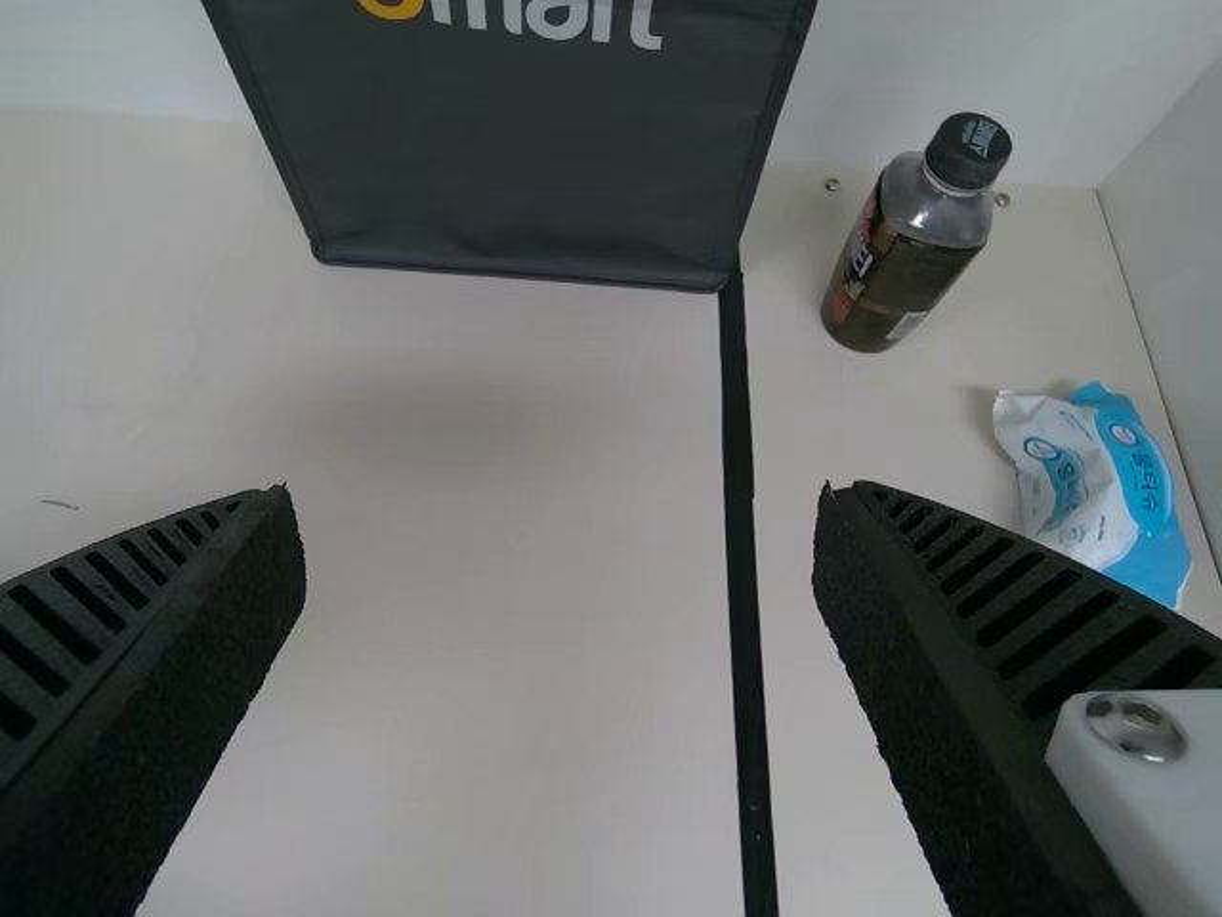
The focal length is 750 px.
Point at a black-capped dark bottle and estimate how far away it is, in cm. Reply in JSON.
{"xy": [923, 228], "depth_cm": 41.8}
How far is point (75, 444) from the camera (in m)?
0.457
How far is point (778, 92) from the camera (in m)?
0.394
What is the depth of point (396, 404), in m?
0.484
